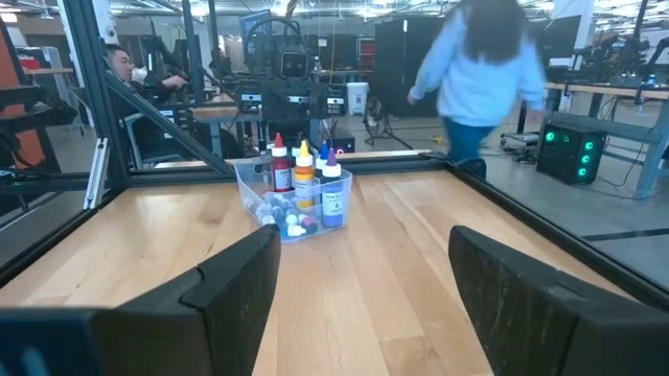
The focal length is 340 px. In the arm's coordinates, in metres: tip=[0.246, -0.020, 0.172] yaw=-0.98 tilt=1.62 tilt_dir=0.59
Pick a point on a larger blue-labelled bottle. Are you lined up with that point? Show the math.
Larger blue-labelled bottle: at (330, 181)
Spot straight below the gripper: below the picture
Gap right in the picture: about -0.019 m
Gap up in the picture: about 0.383 m
Picture right, in the arm's axes = (cos(yaw), sin(yaw)) = (cos(-0.98), sin(-0.98)) = (0.557, -0.830)
Picture up, in the arm's axes = (-sin(yaw), cos(yaw)) = (0.830, 0.557)
Move = gap right * picture right + gap up * picture up = -0.019 * (0.557, -0.830) + 0.383 * (0.830, 0.557) = (0.307, 0.229) m
New position = tip + move = (0.246, -0.020) + (0.307, 0.229) = (0.553, 0.209) m
Length of the move = sqrt(0.307^2 + 0.229^2) = 0.383 m
Lined up (within 0.02 m)? 0.383 >= 0.02, so no
